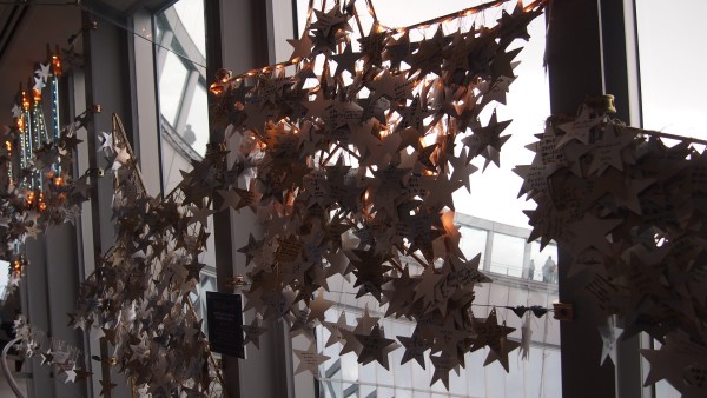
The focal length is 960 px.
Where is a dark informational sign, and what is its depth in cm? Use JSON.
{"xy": [225, 323], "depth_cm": 272.6}
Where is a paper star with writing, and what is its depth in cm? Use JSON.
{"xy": [488, 140], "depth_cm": 209.9}
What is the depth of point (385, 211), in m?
2.217
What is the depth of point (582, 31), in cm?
205.8
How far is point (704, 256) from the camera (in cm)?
186.8
